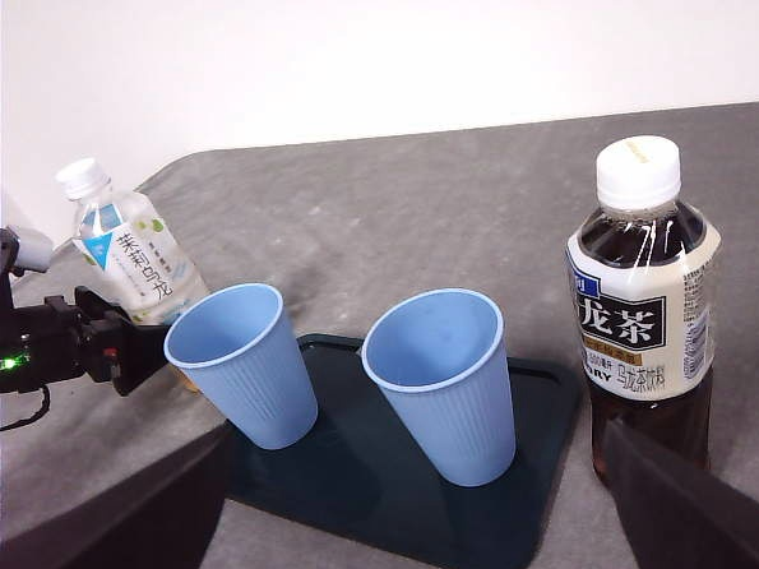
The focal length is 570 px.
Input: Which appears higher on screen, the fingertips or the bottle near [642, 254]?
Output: the bottle near [642, 254]
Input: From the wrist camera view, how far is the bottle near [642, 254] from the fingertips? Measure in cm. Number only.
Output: 14.1
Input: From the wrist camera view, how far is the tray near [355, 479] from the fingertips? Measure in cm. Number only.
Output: 28.6
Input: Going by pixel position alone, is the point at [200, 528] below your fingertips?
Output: yes
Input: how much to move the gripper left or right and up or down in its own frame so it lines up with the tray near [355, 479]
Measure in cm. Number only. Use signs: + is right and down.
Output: [-4.3, 18.0]
